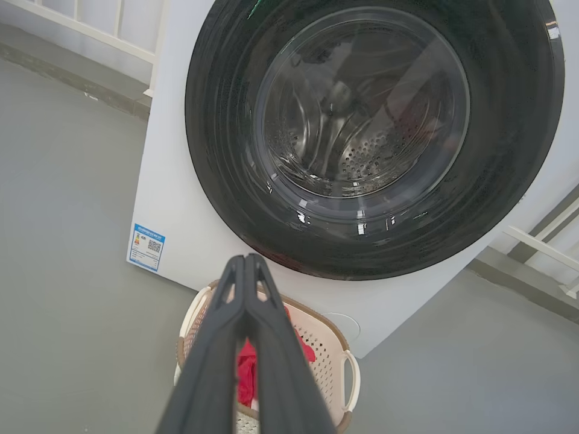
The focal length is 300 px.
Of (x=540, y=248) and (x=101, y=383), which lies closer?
(x=101, y=383)

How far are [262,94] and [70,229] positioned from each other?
0.510 m

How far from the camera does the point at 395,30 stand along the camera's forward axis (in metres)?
0.352

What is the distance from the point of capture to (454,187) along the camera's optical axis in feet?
1.342

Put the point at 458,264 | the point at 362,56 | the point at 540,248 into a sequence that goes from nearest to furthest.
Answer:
the point at 362,56 → the point at 458,264 → the point at 540,248

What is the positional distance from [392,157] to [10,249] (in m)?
0.688

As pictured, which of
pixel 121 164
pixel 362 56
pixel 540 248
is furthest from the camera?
pixel 540 248

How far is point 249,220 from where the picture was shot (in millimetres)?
448

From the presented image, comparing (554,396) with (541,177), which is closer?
(541,177)

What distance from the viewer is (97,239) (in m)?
0.596

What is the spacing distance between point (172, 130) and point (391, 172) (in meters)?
0.330

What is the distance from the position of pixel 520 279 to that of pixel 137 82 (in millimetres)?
1746

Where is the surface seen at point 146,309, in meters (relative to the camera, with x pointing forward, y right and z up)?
(0.530, -0.267, -0.175)

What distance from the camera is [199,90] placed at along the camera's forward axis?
35.5 centimetres

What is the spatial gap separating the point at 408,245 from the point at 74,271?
0.585 m

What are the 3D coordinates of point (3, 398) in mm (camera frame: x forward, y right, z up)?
(337, -376, -242)

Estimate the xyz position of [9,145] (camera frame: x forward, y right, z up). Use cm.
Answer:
(68.2, -74.2, 19.0)

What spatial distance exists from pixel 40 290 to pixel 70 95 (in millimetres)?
908

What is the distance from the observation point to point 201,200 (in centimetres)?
47.1

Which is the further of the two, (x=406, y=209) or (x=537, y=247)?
(x=537, y=247)

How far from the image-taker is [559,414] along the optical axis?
84.7 centimetres

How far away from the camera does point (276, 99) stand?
0.411 metres

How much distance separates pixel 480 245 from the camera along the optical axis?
0.488 m
